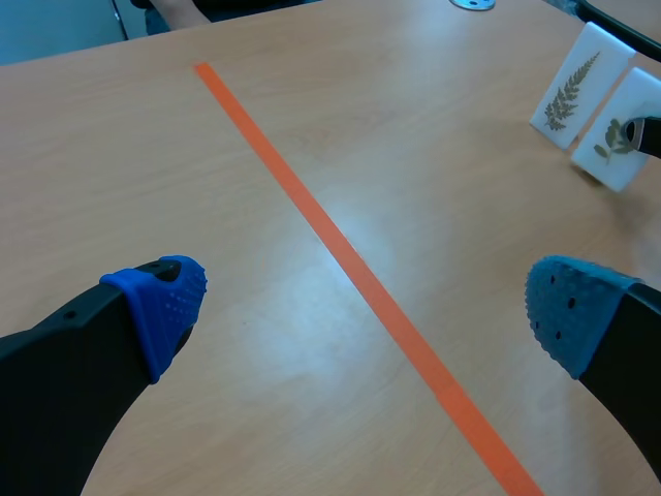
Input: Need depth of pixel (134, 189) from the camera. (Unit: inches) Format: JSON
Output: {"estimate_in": 14.5}
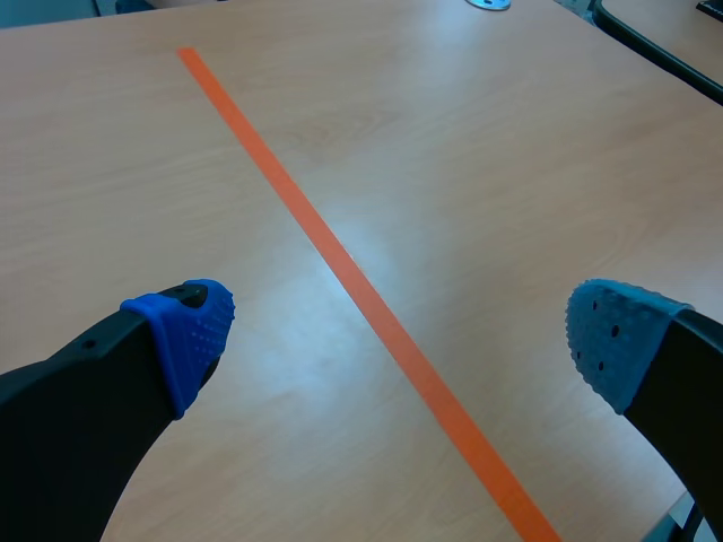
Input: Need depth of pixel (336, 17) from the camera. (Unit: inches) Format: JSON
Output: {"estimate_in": 21.4}
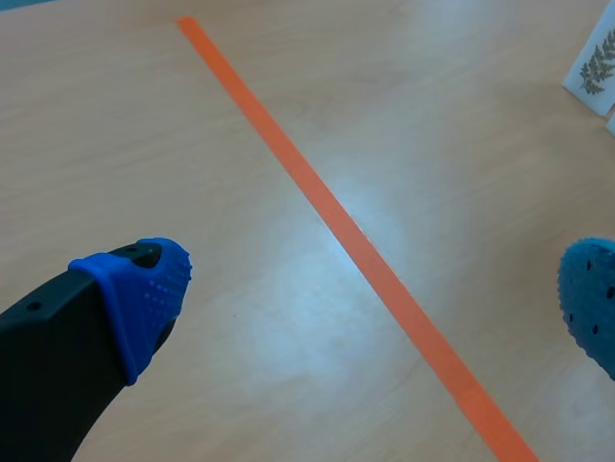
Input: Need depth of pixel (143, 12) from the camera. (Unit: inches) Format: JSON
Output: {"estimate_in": 19.7}
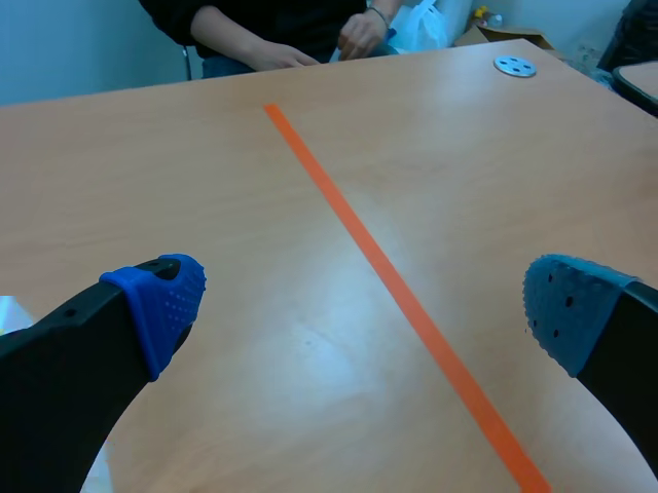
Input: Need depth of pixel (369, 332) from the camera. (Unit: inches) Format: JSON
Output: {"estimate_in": 13.4}
